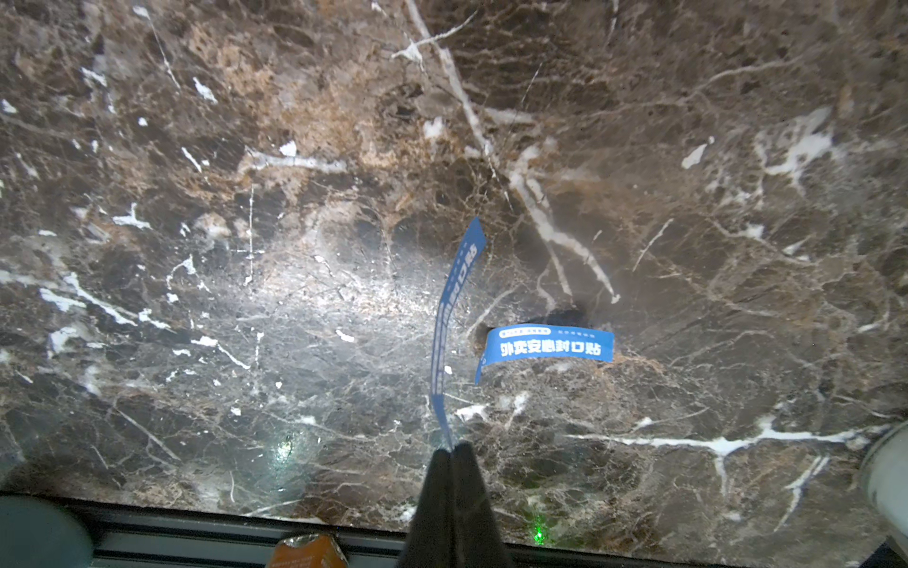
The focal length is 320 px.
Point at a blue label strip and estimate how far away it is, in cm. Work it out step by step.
Pixel: (525, 340)
Opposite edges: (482, 356), (613, 334)
Size in pixels = √((613 - 482)² + (356 - 334)²) = 133 px
True size ≈ 6.4 cm
Depth = focal length × true size / size in pixels = 320 × 6.4 / 133 = 15.4 cm
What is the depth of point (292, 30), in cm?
11.9
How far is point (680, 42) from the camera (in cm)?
12.2
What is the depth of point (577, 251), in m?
0.151
